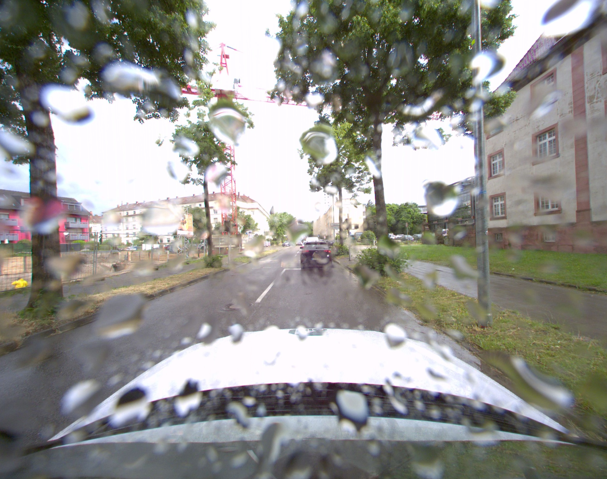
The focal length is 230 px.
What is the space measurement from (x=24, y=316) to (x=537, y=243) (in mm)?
23514

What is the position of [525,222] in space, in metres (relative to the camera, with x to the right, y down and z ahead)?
(15.40, -1.16, 16.25)

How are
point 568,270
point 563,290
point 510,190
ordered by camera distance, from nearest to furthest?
1. point 563,290
2. point 568,270
3. point 510,190

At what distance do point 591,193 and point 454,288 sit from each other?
13394 millimetres

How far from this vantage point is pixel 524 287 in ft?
19.7

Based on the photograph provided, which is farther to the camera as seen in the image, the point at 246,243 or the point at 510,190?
the point at 246,243

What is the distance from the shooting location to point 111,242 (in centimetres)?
1050

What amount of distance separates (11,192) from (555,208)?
8397 centimetres

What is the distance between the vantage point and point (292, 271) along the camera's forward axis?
1239 cm

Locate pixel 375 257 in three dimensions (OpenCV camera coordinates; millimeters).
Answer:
(2773, 661, 8988)

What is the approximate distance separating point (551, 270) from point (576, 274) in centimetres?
96

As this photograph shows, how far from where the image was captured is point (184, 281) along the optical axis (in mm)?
9321

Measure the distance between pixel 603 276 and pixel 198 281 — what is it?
12781 millimetres

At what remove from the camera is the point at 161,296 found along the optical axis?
299 inches

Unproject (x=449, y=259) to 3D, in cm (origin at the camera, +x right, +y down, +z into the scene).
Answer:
(735, 98, 1180)

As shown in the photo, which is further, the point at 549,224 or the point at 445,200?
the point at 445,200

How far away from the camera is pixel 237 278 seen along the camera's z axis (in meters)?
10.6

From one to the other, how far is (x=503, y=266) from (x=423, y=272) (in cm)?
273

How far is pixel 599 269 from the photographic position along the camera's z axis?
6.77m

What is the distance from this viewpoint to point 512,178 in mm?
17066

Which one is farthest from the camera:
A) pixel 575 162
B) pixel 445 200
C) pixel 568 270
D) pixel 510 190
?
pixel 445 200

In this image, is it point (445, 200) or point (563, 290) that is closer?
point (563, 290)

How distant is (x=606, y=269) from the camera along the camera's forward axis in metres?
6.72
